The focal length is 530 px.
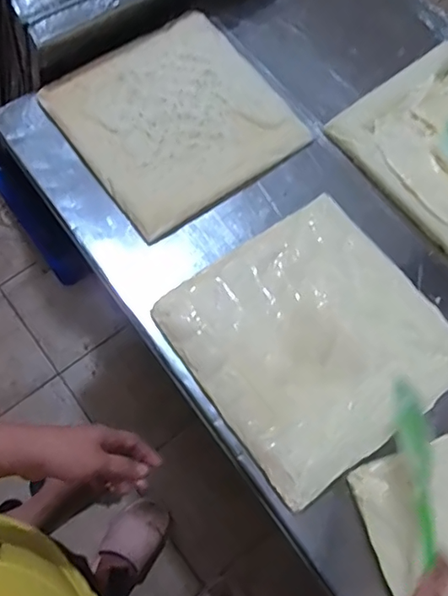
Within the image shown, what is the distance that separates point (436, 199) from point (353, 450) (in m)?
0.311

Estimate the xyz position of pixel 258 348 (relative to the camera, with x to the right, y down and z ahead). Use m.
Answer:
(0.035, 0.052, 0.550)

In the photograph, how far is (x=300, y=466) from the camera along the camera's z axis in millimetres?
503

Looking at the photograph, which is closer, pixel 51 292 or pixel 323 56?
pixel 323 56

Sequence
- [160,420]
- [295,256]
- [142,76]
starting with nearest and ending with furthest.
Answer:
[295,256]
[142,76]
[160,420]

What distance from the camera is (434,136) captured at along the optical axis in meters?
0.652

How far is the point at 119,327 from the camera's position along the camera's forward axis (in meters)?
1.380

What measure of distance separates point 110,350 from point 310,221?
2.901ft

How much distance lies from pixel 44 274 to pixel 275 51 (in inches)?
36.52

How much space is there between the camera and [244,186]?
2.103 ft

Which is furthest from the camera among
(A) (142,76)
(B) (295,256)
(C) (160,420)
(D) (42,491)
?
(C) (160,420)

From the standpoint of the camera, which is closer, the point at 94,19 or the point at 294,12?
the point at 94,19

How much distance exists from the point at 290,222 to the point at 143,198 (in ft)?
0.561

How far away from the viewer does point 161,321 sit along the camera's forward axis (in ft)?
1.832

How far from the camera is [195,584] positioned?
118.5 cm

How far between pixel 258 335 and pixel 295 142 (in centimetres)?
25.6

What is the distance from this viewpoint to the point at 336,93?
2.233 ft

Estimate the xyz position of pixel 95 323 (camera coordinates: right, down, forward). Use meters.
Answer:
(-0.339, 0.066, 1.377)

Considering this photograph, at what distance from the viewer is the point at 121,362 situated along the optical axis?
1362mm

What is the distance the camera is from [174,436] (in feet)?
4.305

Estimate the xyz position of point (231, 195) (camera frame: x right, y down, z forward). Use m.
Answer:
(0.008, -0.124, 0.636)

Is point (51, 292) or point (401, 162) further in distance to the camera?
point (51, 292)

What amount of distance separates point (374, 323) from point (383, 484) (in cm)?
16.0
